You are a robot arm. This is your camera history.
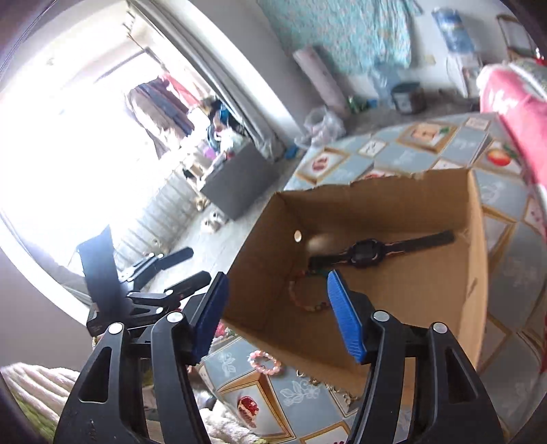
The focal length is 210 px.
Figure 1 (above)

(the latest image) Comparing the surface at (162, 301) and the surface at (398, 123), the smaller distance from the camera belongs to the surface at (162, 301).
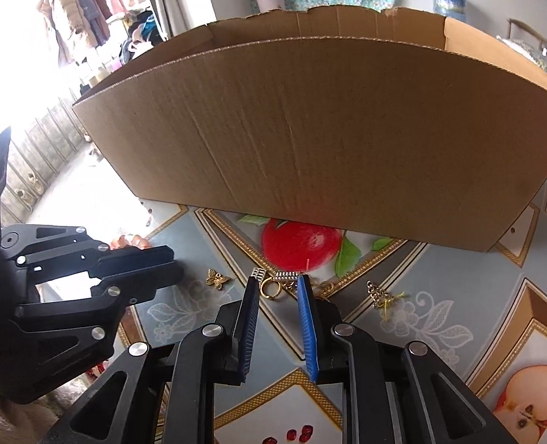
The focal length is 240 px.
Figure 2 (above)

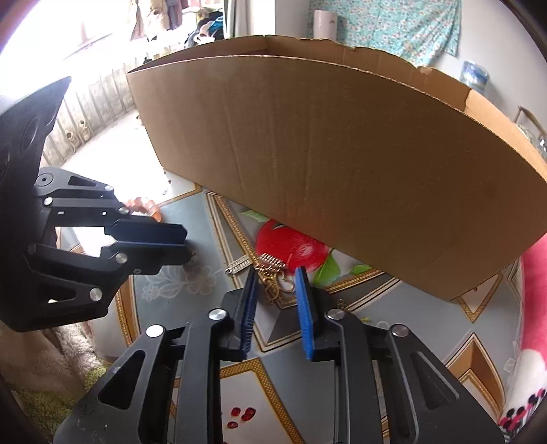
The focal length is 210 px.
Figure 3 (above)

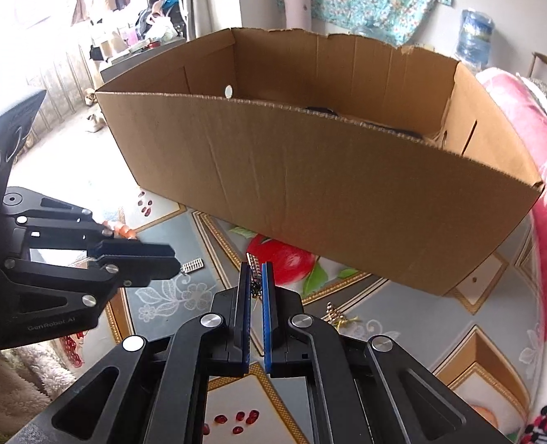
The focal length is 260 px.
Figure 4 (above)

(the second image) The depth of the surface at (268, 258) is 150 mm.
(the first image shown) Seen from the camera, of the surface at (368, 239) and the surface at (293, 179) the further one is the surface at (293, 179).
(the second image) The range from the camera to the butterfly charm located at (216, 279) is 147 mm.
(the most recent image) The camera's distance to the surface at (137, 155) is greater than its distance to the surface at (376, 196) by 77 mm.
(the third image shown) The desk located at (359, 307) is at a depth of 118 mm.
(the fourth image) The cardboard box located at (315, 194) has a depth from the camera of 134 mm.
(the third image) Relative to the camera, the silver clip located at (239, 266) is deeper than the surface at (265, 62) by 74 mm.
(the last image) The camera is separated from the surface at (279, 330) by 80 mm.
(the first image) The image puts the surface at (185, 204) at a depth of 2449 mm.
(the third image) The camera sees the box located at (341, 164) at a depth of 86 mm.
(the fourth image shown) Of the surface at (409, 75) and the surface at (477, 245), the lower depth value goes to the surface at (477, 245).
